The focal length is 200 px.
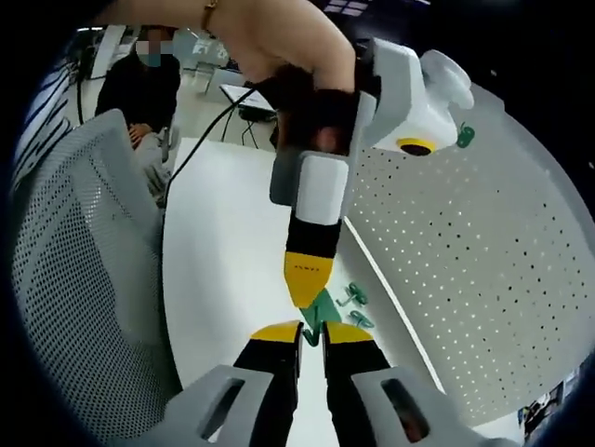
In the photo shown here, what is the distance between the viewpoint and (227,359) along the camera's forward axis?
0.158 metres

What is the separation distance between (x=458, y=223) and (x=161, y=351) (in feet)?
1.438

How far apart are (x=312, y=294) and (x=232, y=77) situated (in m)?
4.362

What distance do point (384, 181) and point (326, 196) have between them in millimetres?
343

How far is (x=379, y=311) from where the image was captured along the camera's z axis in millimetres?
314

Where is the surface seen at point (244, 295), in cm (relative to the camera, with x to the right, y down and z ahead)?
(-8.0, 8.3, 22.3)

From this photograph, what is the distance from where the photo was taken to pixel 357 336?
8.3 centimetres

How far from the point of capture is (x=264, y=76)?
0.106 metres

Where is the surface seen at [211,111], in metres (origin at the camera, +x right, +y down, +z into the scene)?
(-1.413, -1.693, 2.217)

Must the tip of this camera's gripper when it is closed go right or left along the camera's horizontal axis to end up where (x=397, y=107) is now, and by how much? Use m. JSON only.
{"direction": "right", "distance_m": 0.033}

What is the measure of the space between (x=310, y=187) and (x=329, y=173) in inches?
0.42

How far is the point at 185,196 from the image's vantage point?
0.915 feet

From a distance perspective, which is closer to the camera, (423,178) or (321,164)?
(321,164)

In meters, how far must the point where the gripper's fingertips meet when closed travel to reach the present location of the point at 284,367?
0.071

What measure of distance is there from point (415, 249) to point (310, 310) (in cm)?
27.7

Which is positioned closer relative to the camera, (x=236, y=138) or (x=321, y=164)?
(x=321, y=164)

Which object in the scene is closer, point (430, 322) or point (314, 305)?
point (314, 305)

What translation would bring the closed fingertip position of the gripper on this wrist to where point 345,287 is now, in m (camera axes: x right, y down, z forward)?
(0.049, 0.043, 0.189)

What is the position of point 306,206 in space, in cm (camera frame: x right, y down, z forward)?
(-0.1, -1.0, 8.8)

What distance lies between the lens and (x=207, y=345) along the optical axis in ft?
0.519

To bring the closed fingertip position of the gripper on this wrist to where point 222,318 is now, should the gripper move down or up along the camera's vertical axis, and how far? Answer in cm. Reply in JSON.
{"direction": "down", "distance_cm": 4.6}

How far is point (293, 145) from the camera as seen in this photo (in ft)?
0.316

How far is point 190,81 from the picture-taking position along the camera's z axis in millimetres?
2665

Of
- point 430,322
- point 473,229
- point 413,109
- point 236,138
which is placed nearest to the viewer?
point 413,109

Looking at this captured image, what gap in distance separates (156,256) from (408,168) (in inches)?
17.40

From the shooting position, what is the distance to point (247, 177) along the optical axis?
1.329 ft

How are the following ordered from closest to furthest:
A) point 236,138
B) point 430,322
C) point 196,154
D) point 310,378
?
1. point 310,378
2. point 430,322
3. point 196,154
4. point 236,138
